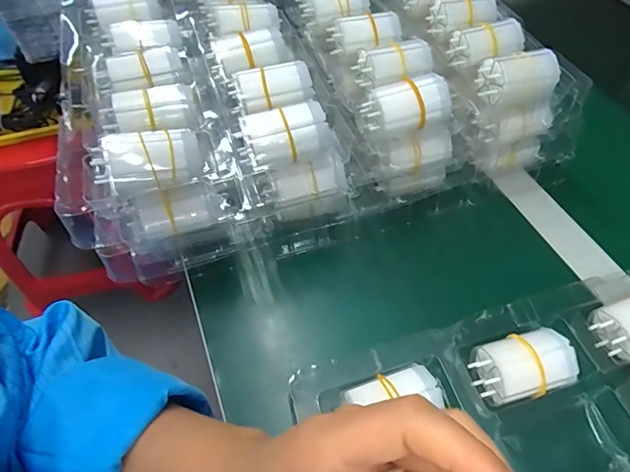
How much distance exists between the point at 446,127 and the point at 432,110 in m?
0.02

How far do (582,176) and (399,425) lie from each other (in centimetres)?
137.1

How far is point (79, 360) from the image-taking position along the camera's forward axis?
0.28 meters

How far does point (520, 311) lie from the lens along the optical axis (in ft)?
0.97

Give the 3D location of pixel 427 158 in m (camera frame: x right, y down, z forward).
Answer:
(0.091, -0.062, 0.337)

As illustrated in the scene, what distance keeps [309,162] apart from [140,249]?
0.14 m

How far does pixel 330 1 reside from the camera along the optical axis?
381mm

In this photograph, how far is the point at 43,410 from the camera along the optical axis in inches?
9.95

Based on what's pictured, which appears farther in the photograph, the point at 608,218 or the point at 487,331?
the point at 608,218

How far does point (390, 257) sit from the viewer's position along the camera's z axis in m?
0.39

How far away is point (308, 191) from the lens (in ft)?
1.07

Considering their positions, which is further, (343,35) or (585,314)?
(343,35)

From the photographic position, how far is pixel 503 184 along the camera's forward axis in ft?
1.27

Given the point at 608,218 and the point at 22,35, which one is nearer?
the point at 22,35

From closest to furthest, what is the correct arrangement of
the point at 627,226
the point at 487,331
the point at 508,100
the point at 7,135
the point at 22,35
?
the point at 487,331, the point at 508,100, the point at 22,35, the point at 7,135, the point at 627,226

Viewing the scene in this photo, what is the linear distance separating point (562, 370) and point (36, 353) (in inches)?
12.96

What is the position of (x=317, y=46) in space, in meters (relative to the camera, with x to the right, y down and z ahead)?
(0.004, -0.177, 0.398)

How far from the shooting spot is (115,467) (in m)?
0.23

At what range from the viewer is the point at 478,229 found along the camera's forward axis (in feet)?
1.27

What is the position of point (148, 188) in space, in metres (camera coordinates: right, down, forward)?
(-0.105, -0.031, 0.283)

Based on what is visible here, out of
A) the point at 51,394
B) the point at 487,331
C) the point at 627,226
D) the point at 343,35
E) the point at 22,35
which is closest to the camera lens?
the point at 51,394

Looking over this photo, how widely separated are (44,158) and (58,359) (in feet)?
1.95

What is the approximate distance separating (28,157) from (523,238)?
772 mm
